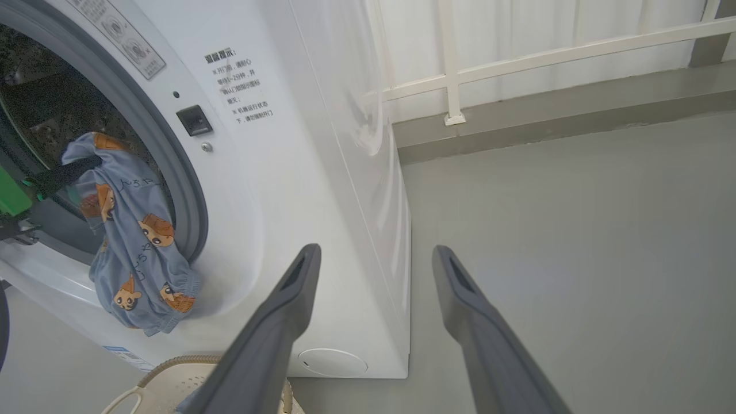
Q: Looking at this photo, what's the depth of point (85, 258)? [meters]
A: 0.339 m
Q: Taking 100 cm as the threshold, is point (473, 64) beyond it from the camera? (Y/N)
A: N
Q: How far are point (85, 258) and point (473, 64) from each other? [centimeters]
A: 85.9 cm
